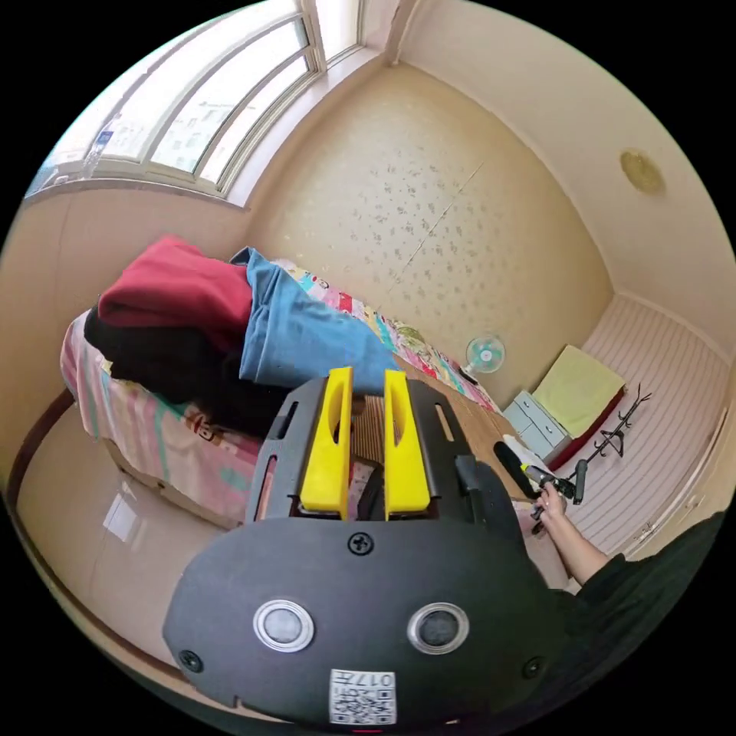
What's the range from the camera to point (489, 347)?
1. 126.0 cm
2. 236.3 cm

2.

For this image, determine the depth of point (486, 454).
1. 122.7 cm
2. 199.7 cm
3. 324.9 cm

1.

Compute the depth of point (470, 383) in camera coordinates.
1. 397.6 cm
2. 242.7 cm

2.

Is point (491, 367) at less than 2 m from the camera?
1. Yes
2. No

2.

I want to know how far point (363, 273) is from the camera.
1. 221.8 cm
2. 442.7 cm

1.

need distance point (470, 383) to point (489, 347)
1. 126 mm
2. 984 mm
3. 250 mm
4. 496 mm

4.

